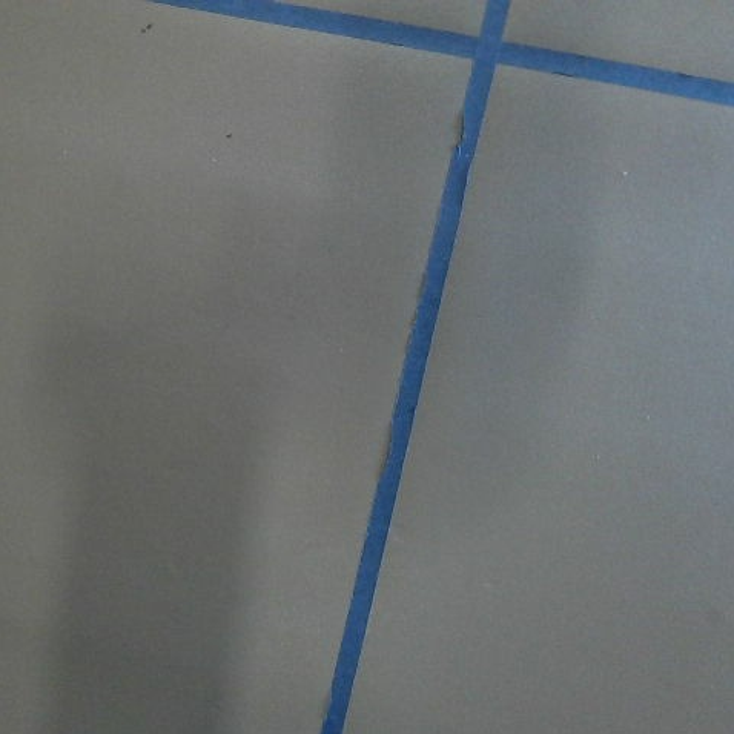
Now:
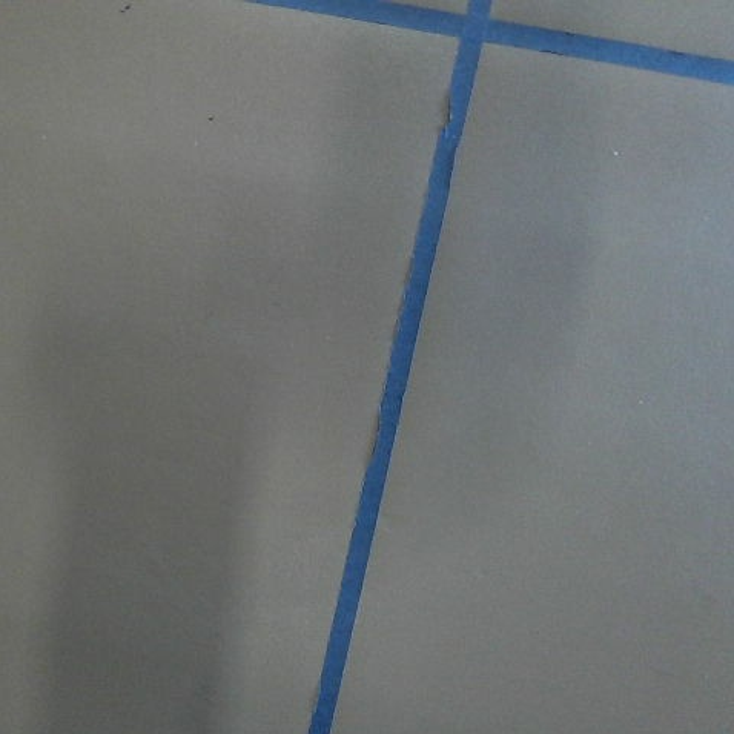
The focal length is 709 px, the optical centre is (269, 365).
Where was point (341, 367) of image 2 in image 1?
[354, 380]
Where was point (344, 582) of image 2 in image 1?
[356, 592]
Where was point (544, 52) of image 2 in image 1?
[555, 74]
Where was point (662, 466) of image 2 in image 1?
[670, 479]
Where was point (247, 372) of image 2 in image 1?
[262, 384]
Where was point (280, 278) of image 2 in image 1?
[295, 292]
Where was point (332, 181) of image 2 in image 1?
[347, 198]
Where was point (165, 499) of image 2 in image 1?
[179, 508]
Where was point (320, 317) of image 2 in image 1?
[334, 330]
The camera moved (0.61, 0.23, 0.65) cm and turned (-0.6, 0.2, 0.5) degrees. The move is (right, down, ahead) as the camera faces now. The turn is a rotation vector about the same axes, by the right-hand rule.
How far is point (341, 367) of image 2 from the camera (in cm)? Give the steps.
In image 1: (354, 380)
Lens distortion: small
With the camera's turn undone = (354, 380) rotated by (0.6, -0.2, -0.5) degrees = (352, 372)
Disparity in x = 352 - 341 = 11 px
Pixels from centre = 352 - 269 = 83 px
Depth = (focal length * move right - pixels from centre * move ahead) / disparity = (709 * 0.61 - 83 * 0.65) / 11 = (432.49 - 53.95) / 11 = 378.54 / 11 = 34.4 cm
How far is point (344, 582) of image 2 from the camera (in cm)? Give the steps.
In image 1: (356, 592)
Lens distortion: small
With the camera's turn undone = (356, 592) rotated by (0.6, -0.2, -0.5) degrees = (355, 583)
Disparity in x = 355 - 344 = 11 px
Pixels from centre = 355 - 269 = 86 px
Depth = (focal length * move right - pixels from centre * move ahead) / disparity = (709 * 0.61 - 86 * 0.65) / 11 = (432.49 - 55.9) / 11 = 376.59 / 11 = 34.2 cm
